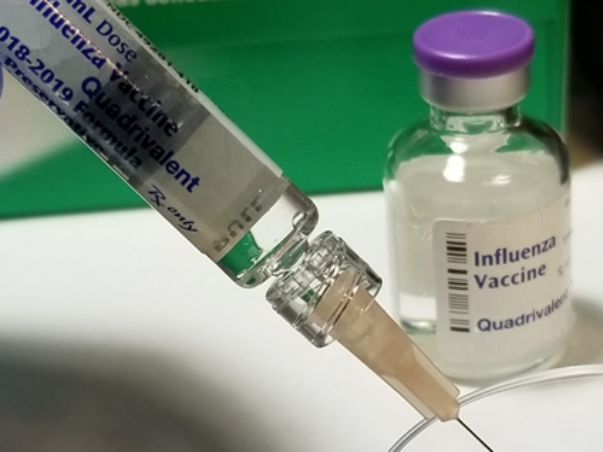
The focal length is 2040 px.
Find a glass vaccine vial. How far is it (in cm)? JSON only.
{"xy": [481, 205], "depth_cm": 24.0}
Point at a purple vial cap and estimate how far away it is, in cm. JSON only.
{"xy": [472, 44], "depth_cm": 22.8}
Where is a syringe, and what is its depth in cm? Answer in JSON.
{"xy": [93, 68], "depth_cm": 19.7}
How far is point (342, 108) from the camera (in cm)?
27.3
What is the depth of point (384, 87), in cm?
27.2
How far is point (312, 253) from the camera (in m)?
0.203
